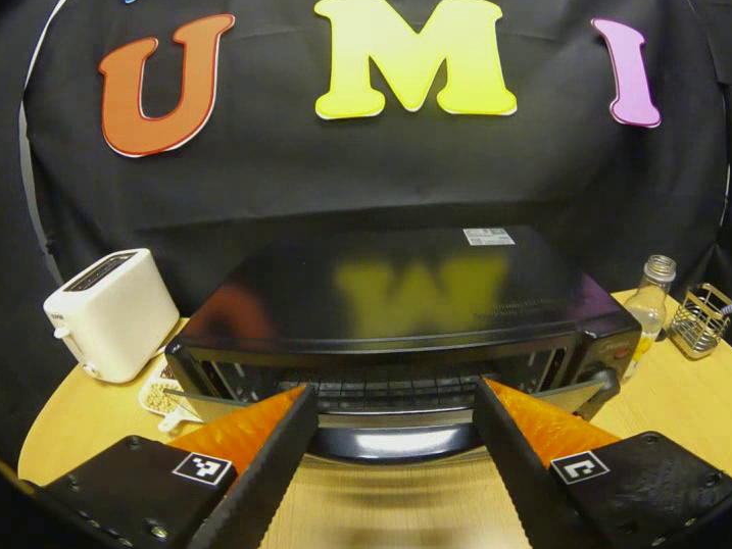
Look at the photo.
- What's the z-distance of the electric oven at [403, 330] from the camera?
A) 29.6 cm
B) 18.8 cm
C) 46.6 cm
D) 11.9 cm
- B
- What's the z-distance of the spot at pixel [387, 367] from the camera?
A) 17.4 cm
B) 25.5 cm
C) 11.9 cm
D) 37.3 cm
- A
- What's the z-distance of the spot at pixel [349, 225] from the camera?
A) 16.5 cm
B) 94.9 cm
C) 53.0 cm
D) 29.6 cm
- C
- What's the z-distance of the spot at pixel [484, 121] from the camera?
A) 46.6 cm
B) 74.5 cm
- A
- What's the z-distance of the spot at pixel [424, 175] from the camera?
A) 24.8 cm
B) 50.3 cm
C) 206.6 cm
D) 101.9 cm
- B
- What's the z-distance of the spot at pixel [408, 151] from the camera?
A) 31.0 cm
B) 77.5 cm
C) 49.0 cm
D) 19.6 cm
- C
